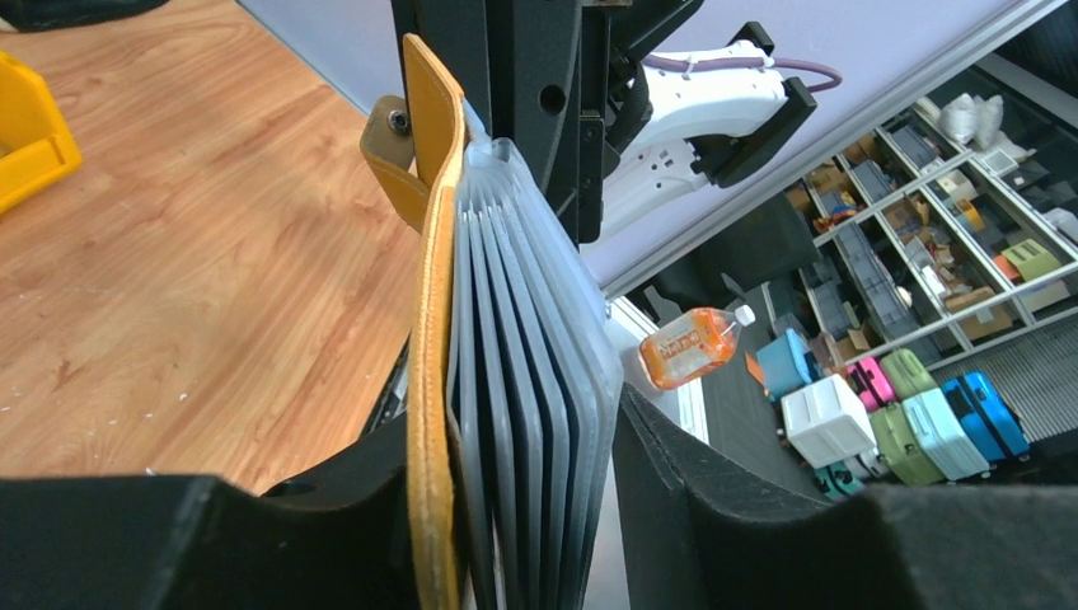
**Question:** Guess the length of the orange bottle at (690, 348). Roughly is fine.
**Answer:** 0.20 meters

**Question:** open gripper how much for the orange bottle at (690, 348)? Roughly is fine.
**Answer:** 0.10 meters

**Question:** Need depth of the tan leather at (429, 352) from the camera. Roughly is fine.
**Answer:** 0.08 meters

